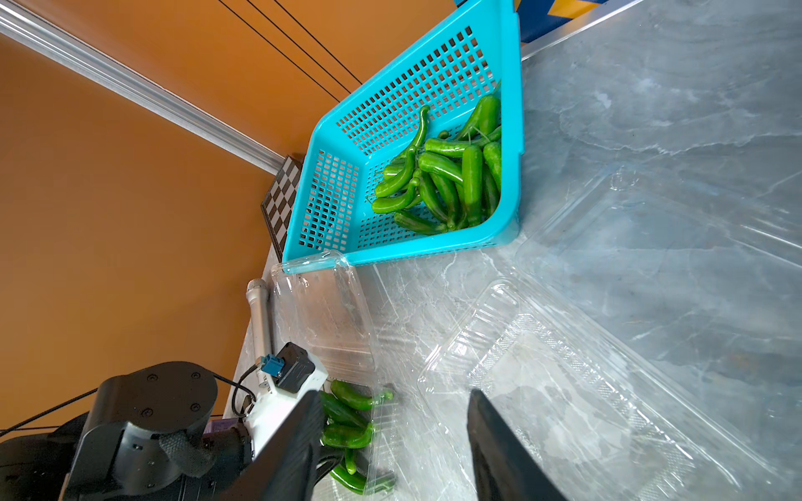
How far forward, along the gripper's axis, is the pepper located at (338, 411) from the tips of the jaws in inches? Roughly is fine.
Roughly 7 inches ahead of the tips.
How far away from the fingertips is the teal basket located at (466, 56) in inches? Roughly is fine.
About 15 inches.
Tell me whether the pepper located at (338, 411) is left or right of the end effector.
Left, no doubt.
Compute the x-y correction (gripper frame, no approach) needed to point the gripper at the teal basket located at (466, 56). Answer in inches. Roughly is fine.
It's 3 inches right and 5 inches up in the gripper's frame.
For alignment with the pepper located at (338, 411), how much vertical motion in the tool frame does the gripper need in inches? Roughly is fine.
10 inches down in the tool frame.
